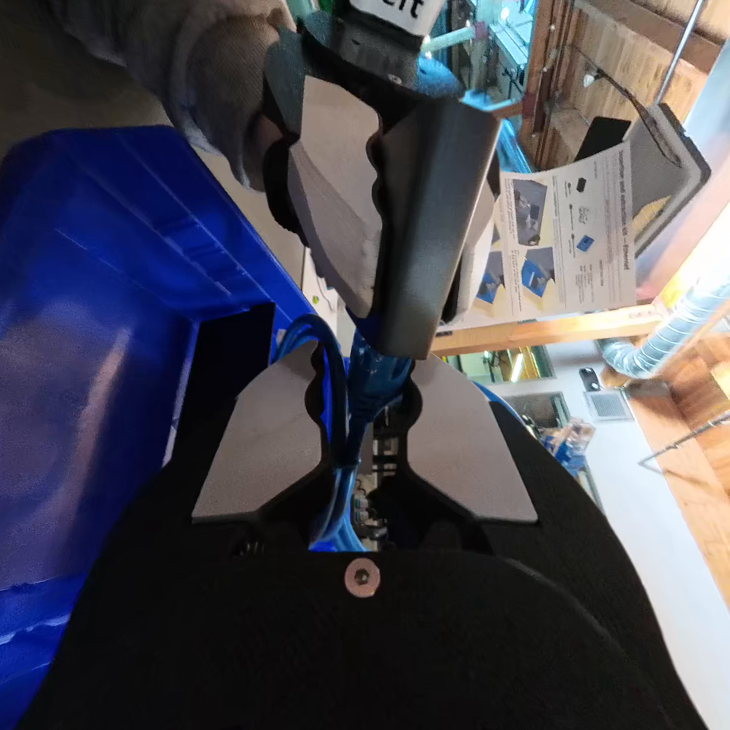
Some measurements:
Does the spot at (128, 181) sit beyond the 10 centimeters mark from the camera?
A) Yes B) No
A
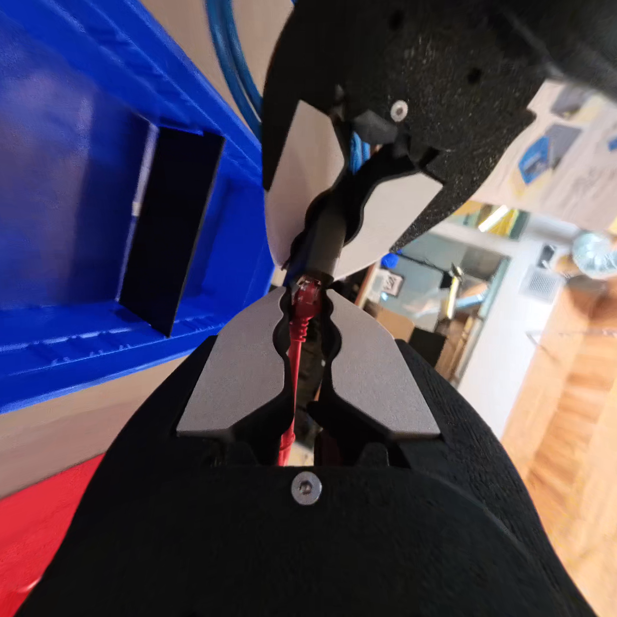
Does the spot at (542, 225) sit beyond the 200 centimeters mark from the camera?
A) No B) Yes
B
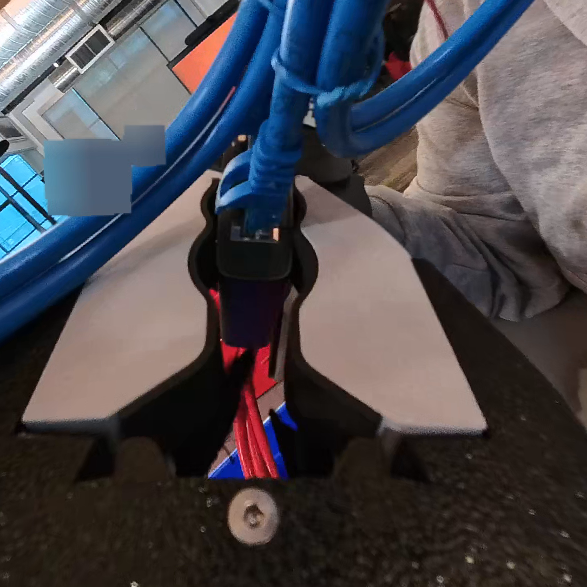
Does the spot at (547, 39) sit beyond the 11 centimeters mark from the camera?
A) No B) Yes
B
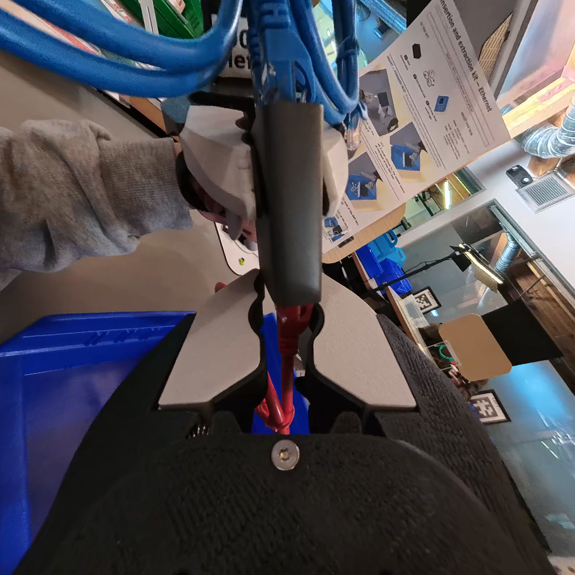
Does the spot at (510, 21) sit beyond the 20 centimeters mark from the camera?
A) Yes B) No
A
